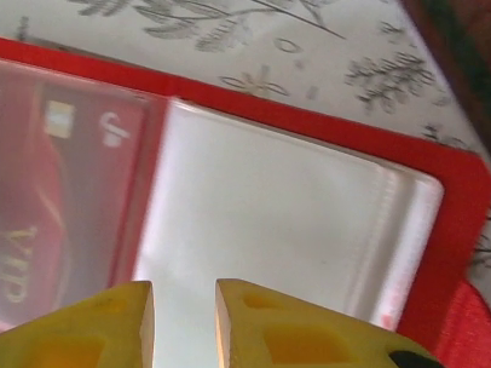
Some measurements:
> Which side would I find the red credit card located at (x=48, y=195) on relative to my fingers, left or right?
left
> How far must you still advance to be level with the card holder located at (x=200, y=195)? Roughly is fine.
~2 in
